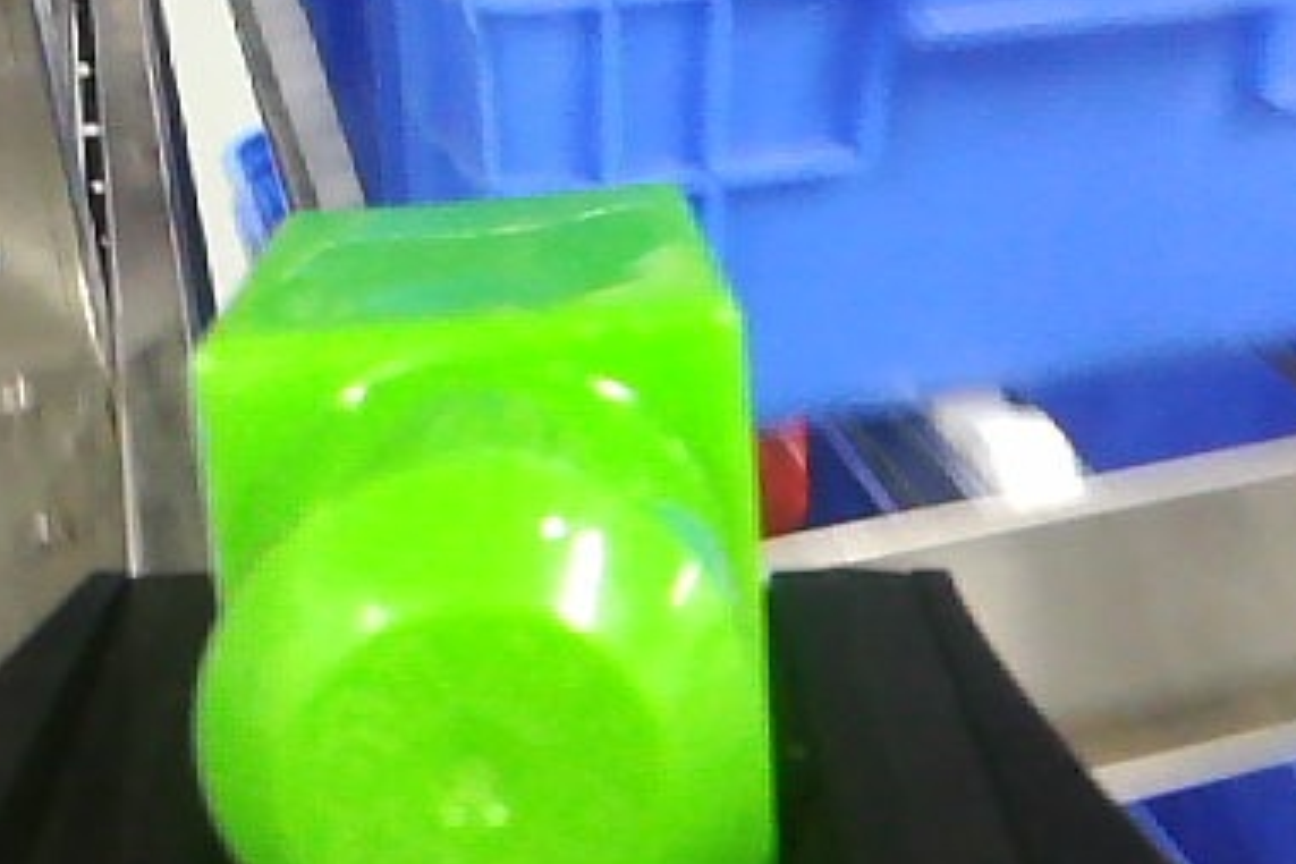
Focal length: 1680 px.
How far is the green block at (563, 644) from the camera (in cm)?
9.5
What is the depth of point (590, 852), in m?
0.091
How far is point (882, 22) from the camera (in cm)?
39.9
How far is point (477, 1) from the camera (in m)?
0.373
